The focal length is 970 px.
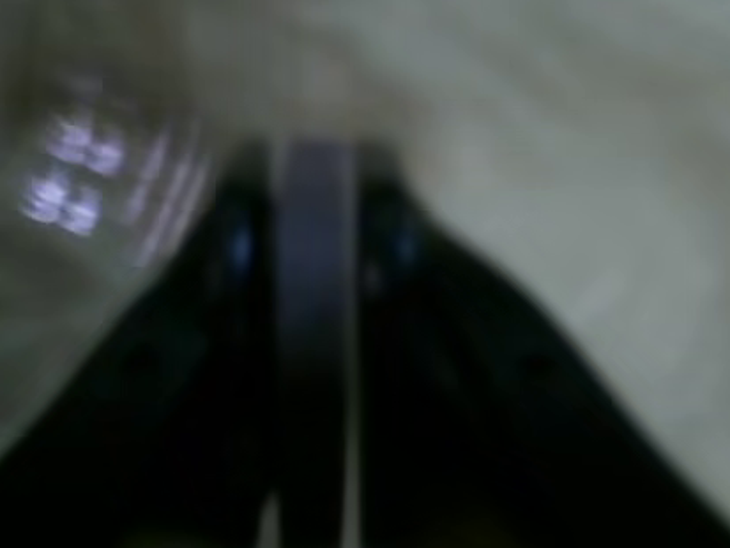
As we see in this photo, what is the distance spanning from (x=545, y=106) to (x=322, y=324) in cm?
11.5

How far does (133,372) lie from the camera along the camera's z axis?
0.08 meters

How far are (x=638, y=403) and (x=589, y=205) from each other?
0.04 meters

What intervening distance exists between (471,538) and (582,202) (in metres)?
0.12

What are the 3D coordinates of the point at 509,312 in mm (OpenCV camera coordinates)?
(12, 3, 84)

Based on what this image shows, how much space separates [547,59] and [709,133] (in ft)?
0.11

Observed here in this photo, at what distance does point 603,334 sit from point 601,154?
3.6cm

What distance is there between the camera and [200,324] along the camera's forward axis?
0.08m

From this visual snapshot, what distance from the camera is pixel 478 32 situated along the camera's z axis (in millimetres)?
196

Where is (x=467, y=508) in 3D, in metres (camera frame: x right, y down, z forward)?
(0.008, 0.019, 0.078)

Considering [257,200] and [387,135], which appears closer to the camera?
[257,200]

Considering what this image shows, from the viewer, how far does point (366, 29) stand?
0.660 ft

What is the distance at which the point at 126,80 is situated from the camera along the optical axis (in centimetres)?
21.5

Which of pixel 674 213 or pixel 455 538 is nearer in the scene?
pixel 455 538

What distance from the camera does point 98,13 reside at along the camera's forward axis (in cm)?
21.6

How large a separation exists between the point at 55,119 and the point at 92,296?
4.1 centimetres

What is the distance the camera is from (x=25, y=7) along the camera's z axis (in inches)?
8.66

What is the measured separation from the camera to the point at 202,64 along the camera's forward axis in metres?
0.21

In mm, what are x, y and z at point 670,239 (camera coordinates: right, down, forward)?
(59, -7, 190)

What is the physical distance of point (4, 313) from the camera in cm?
22.8
